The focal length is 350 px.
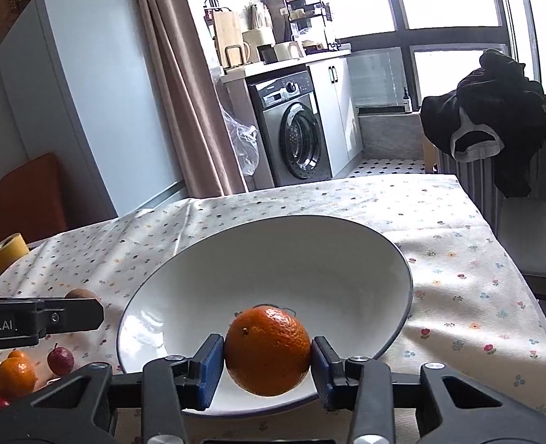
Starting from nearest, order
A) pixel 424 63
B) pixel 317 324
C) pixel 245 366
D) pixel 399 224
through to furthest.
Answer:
pixel 245 366 → pixel 317 324 → pixel 399 224 → pixel 424 63

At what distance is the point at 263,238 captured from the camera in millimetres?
312

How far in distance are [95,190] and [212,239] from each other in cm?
88.6

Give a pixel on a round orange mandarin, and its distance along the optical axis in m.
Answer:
(267, 356), 0.120 m

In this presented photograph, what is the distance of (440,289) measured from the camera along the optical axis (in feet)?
0.768

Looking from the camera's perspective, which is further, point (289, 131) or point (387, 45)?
point (387, 45)

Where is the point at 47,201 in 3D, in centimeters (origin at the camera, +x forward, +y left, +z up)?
(100.0, 75.2, 8.6)

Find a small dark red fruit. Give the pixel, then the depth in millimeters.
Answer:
(60,359), 240 millimeters

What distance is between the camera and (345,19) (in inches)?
94.59

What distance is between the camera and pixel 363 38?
7.795ft

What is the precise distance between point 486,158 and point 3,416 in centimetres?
115.1

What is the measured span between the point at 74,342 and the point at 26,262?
32.6cm

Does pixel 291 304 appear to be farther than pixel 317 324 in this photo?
Yes

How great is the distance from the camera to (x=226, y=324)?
0.255m

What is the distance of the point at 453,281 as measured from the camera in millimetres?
238

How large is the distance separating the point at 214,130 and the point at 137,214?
828 millimetres

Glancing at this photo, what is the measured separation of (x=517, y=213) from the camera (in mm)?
841

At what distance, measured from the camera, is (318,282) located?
10.61 inches

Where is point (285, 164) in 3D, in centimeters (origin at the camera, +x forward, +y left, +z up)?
(179.2, -6.3, 29.6)
